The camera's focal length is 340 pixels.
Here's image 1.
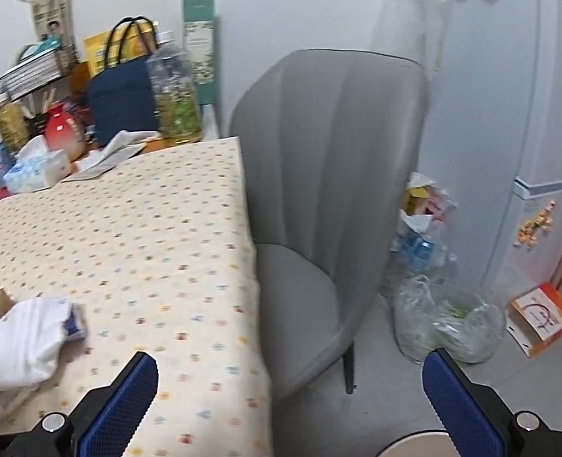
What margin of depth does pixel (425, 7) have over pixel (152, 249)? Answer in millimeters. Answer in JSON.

{"answer_mm": 516}

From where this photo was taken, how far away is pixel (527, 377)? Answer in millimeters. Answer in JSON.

{"answer_mm": 838}

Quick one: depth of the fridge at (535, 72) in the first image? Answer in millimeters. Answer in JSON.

{"answer_mm": 583}

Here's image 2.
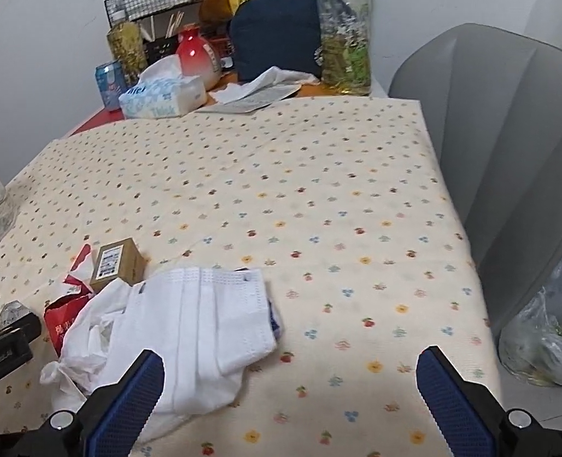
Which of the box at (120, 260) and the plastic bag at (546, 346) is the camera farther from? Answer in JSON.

{"answer": "plastic bag"}

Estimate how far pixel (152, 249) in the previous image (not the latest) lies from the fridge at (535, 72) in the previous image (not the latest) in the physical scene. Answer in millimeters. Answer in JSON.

{"answer_mm": 897}

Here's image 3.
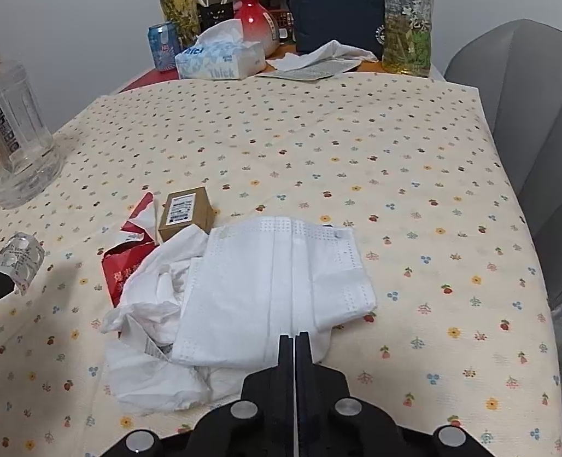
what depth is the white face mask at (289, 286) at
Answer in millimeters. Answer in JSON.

{"answer_mm": 169}

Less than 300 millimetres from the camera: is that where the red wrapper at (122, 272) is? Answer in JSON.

{"answer": true}

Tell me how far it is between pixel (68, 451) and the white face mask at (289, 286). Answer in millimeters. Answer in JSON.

{"answer_mm": 167}

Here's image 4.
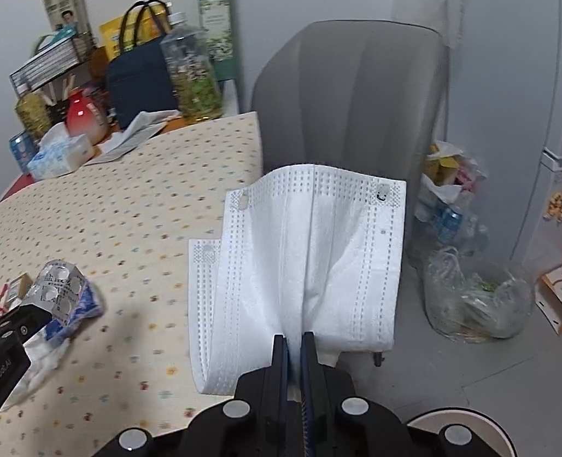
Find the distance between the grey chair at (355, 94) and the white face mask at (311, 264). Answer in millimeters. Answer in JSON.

{"answer_mm": 574}

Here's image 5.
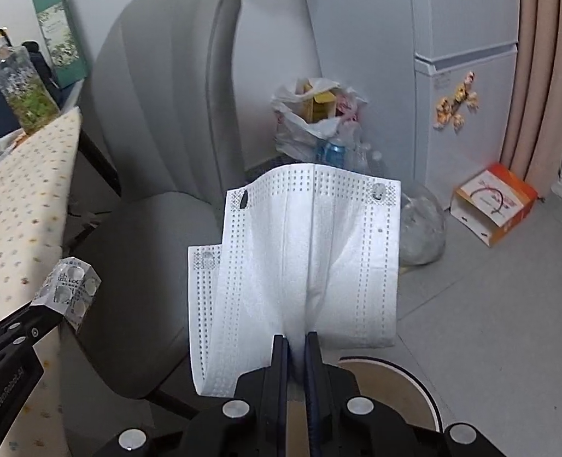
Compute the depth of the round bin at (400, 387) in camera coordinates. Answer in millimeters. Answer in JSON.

{"answer_mm": 434}

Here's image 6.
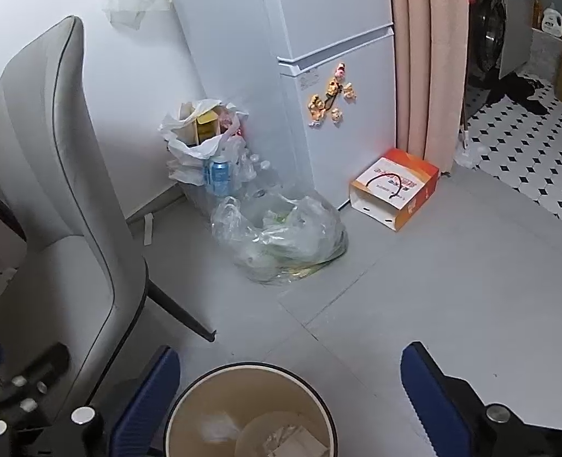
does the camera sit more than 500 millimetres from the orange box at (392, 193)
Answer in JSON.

{"answer": true}

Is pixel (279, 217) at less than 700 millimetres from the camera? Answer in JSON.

{"answer": false}

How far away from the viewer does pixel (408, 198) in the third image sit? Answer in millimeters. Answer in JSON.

{"answer_mm": 266}

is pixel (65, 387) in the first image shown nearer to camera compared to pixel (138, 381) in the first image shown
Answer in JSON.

{"answer": false}

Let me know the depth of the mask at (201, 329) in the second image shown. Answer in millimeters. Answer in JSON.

{"answer_mm": 173}

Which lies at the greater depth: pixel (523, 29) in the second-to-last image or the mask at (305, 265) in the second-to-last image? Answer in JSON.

{"answer": "pixel (523, 29) in the second-to-last image"}

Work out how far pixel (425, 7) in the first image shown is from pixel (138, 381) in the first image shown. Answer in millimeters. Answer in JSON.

{"answer_mm": 1230}

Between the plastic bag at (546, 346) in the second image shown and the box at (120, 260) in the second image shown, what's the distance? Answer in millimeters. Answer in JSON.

{"answer_mm": 1019}

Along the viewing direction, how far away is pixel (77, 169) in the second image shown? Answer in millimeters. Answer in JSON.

{"answer_mm": 446}

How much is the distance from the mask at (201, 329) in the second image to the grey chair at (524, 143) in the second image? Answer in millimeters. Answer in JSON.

{"answer_mm": 572}

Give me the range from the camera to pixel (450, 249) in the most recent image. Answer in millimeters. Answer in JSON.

{"answer_mm": 989}

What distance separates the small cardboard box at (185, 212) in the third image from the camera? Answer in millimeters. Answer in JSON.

{"answer_mm": 231}

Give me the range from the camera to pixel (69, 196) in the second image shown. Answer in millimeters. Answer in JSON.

{"answer_mm": 382}

